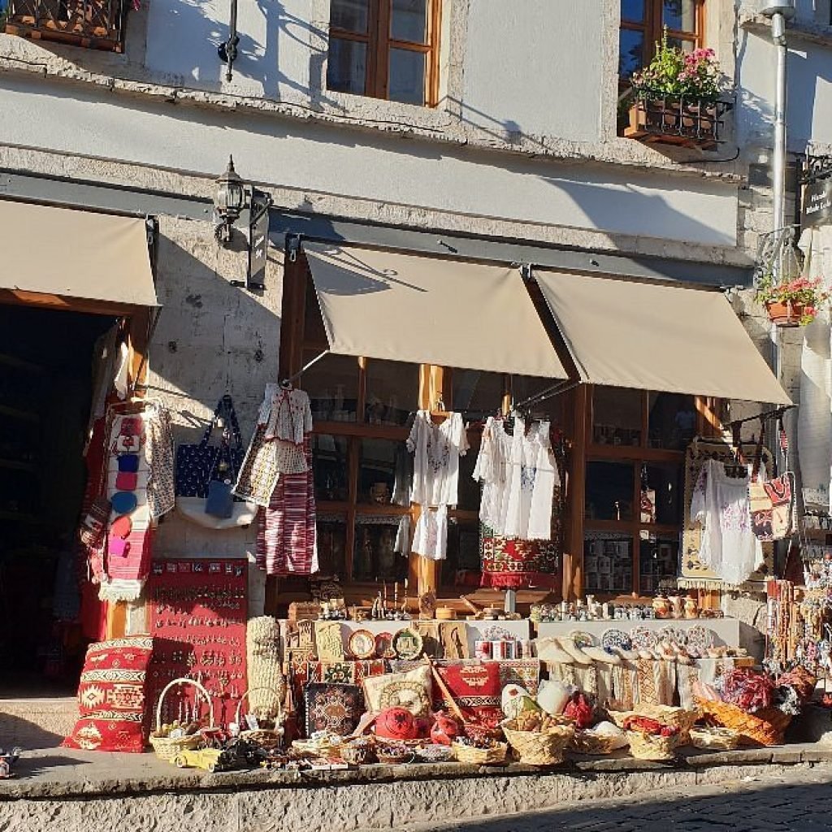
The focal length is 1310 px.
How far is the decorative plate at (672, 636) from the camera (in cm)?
995.3
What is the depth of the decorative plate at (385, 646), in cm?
909.4
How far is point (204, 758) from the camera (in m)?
7.527
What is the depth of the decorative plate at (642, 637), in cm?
985.9
